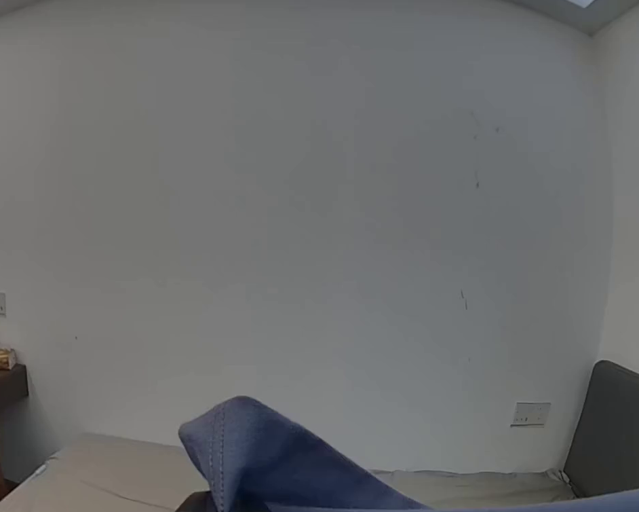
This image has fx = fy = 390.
Input: Estimate how far from the lens point (46, 92) is. Report lengths in m.
Output: 1.18
Input: If I'm looking through this camera, how far away is point (279, 193), in m?
Output: 1.24
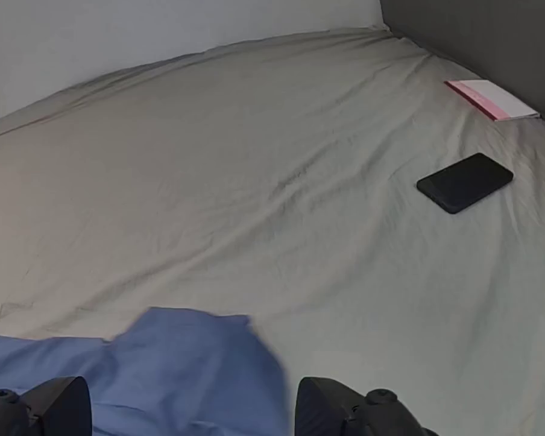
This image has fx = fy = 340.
Input: Estimate how far from the lens point (49, 33) is. Report lengths in m.
Output: 1.14
Input: If I'm looking through this camera, how far away is point (431, 213), in m?
Output: 0.43
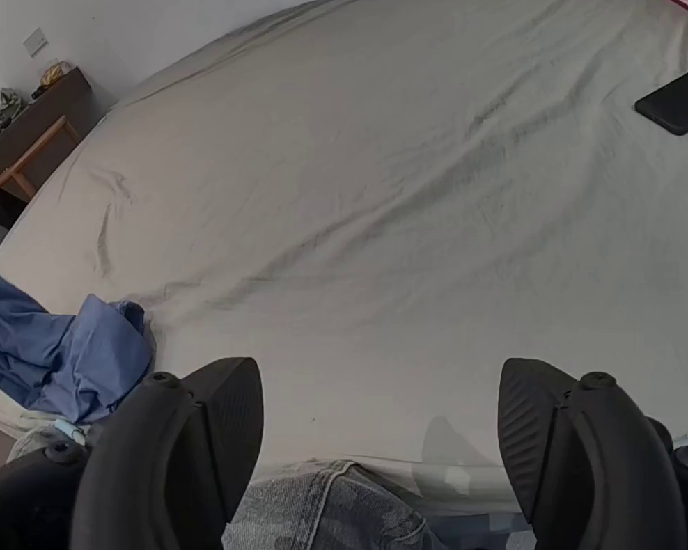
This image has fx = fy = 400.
Input: Estimate how far from the lens point (92, 57) is. Report lengths in m.
Output: 1.45
Input: If I'm looking through this camera, how far away is point (326, 145), in m?
Output: 0.53
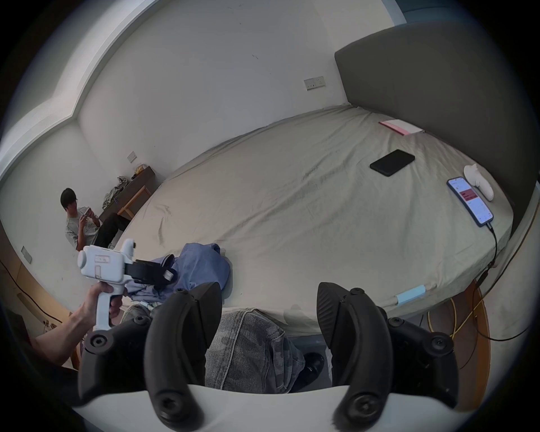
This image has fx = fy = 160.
Input: Estimate how far from the lens point (309, 306) is. Report lengths in m.
Output: 0.22
Input: If I'm looking through this camera, how far away is point (377, 258), in m?
Output: 0.23
